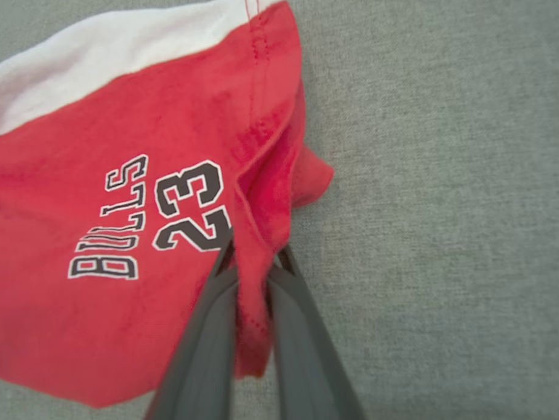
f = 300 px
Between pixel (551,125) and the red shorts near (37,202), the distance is 231 mm.
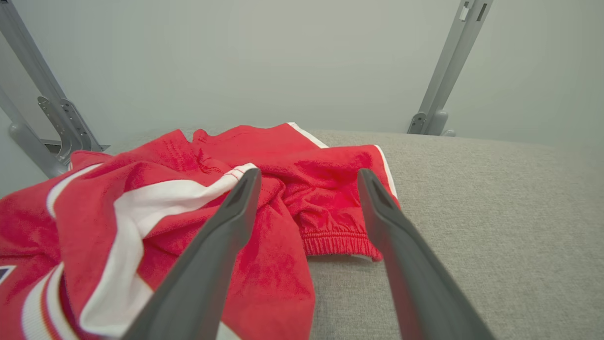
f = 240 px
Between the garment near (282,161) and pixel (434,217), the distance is 155 mm.
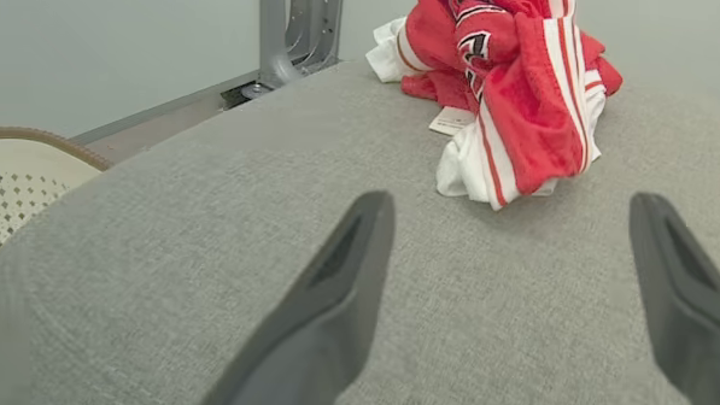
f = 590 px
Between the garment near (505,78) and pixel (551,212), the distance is 75 mm.
